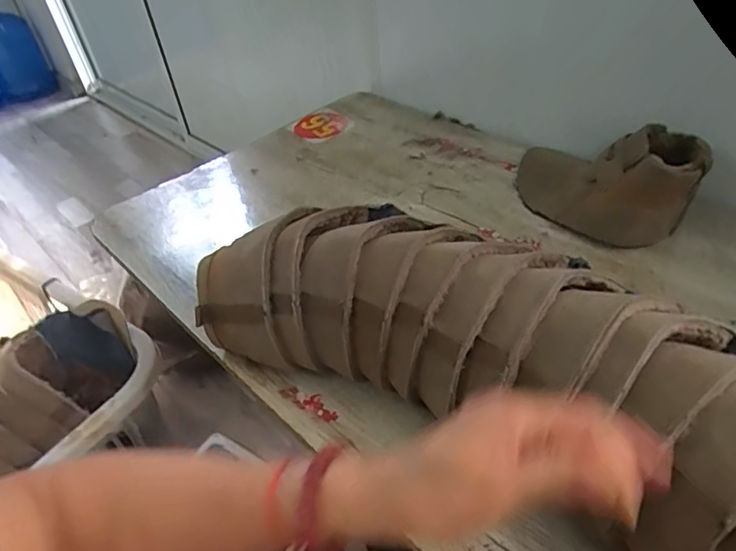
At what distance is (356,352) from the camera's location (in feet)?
1.592

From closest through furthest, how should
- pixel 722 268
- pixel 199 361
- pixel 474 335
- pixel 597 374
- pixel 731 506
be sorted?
1. pixel 731 506
2. pixel 597 374
3. pixel 474 335
4. pixel 722 268
5. pixel 199 361

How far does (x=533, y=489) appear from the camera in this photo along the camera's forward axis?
0.235 m

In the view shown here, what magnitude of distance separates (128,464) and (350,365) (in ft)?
0.752

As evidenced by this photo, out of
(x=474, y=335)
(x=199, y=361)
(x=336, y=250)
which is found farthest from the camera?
(x=199, y=361)

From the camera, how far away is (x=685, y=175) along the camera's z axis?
1.980ft

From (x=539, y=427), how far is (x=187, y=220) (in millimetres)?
698

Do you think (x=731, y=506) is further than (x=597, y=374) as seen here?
No

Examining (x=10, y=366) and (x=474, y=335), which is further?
(x=10, y=366)

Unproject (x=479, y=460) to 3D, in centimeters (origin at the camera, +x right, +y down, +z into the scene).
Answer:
(5.0, 8.4, 23.7)

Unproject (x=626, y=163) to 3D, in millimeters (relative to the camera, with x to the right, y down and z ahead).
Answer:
(323, -140, 655)

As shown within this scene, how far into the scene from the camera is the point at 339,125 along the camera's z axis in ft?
3.325

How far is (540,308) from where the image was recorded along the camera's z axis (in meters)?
0.405

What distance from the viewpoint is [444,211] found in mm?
782

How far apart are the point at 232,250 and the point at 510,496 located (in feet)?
1.306

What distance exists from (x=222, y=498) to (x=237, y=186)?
0.673 m

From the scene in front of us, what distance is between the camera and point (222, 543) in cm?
28.4

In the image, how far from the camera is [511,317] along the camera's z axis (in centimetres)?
41.4

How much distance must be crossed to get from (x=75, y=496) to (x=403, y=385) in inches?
10.40

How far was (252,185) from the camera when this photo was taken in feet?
2.904

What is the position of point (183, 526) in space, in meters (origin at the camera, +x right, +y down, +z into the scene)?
(-0.099, 0.134, 0.280)

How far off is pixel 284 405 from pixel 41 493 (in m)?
0.260

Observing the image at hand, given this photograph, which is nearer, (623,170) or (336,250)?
(336,250)
